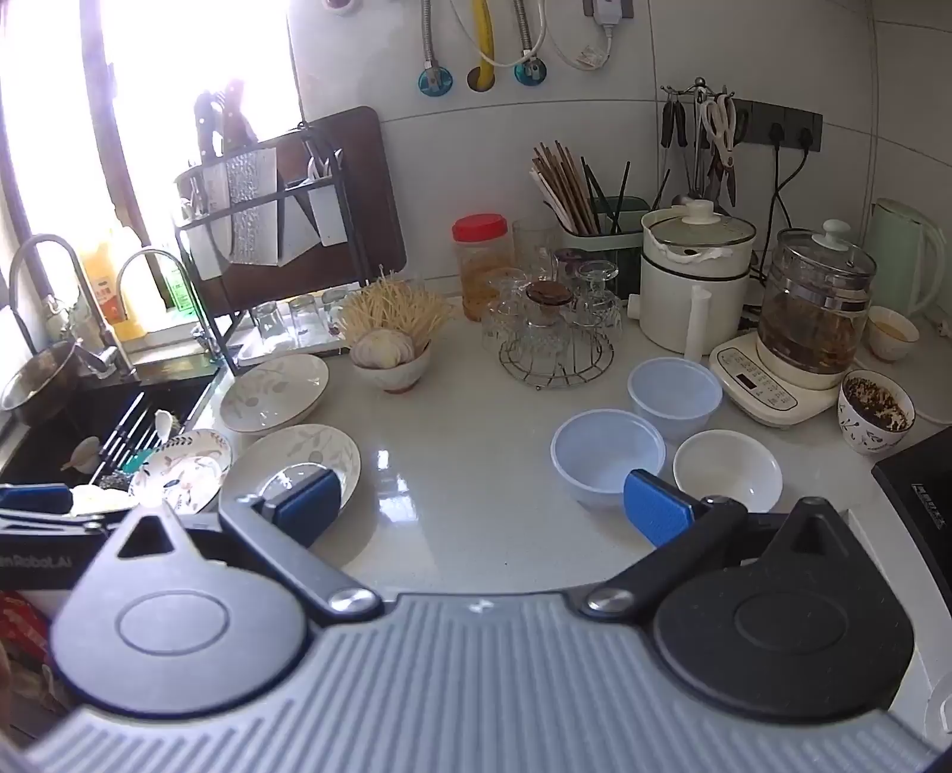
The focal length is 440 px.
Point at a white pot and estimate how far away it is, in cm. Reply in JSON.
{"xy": [662, 307], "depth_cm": 58.7}
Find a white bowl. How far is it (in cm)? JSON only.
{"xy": [719, 462], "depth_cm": 41.6}
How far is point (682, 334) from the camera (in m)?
0.58
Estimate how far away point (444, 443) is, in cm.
52.5
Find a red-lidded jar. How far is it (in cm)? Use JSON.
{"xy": [481, 237], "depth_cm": 68.0}
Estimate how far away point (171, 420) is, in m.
0.69
